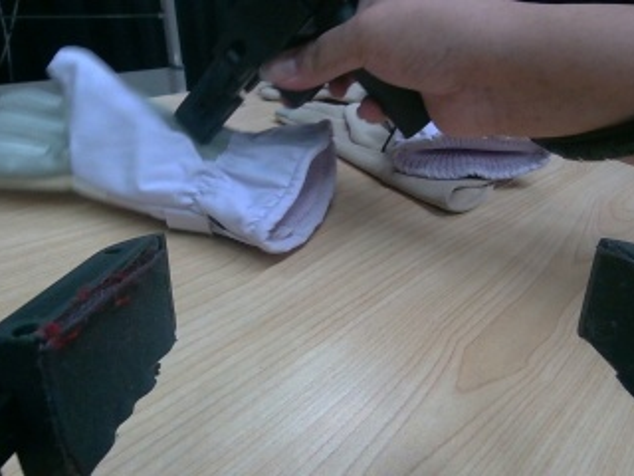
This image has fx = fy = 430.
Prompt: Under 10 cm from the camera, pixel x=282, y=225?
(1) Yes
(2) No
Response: 2

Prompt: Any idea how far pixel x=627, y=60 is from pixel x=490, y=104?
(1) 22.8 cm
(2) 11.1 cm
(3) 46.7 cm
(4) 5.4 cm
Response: 4

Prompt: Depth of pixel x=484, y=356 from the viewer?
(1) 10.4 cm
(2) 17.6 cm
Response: 2

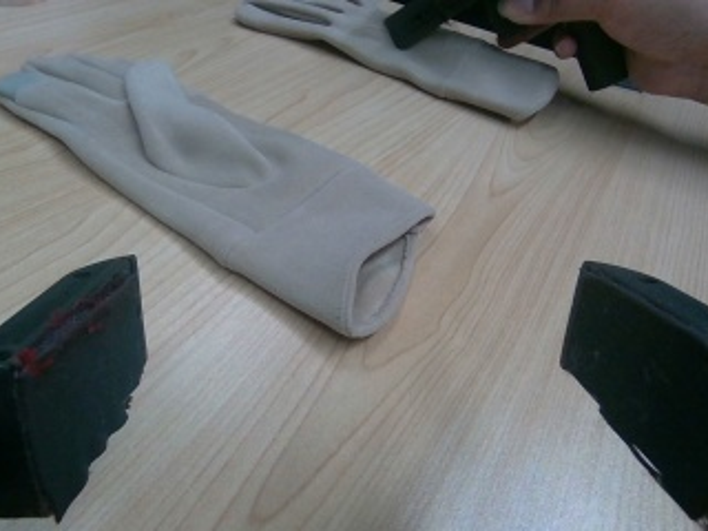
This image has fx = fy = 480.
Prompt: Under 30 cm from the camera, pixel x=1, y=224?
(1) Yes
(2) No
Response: 1

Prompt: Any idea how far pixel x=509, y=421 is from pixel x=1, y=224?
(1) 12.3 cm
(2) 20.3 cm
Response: 2

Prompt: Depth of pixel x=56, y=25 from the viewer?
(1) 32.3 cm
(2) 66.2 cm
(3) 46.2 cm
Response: 1

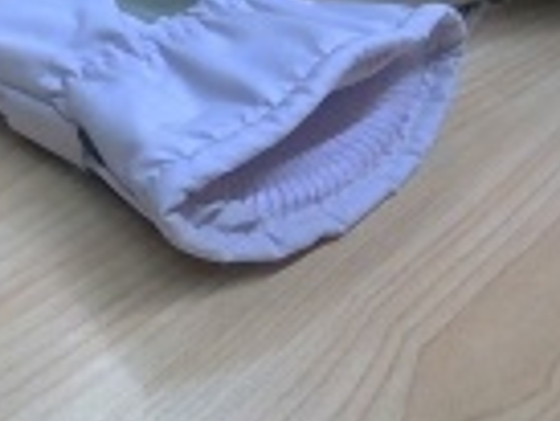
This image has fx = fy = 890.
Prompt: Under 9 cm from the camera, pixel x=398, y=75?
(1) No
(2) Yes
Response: 1

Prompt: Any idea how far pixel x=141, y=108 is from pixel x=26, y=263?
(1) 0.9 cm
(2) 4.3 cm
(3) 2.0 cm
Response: 2

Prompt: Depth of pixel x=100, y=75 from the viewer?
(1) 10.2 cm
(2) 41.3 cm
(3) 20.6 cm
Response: 3

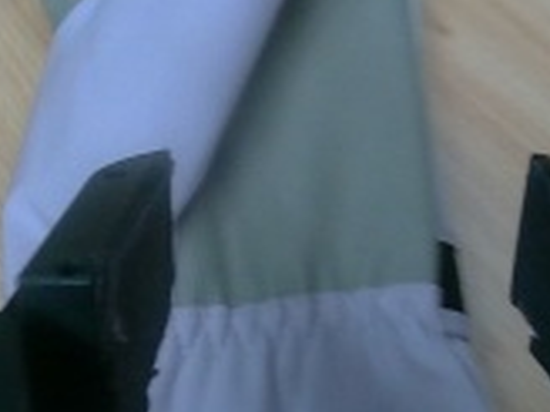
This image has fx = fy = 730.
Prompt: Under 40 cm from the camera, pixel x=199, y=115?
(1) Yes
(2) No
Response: 1

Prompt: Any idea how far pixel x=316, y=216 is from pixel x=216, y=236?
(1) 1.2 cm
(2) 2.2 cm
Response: 2

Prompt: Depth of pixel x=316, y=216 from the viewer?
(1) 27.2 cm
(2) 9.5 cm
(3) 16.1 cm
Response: 3

